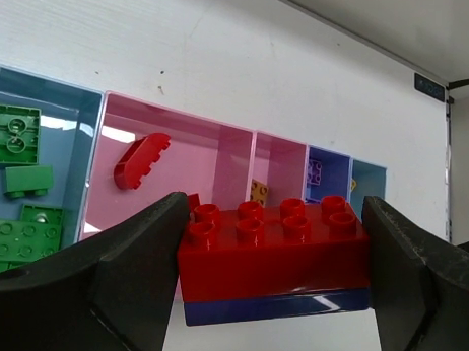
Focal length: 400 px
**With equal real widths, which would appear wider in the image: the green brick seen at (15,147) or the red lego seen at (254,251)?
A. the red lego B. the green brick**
A

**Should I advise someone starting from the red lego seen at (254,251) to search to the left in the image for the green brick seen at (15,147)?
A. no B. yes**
B

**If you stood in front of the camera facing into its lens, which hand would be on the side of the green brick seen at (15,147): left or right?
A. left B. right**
B

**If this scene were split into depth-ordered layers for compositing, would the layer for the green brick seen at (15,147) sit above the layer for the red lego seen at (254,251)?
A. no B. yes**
A

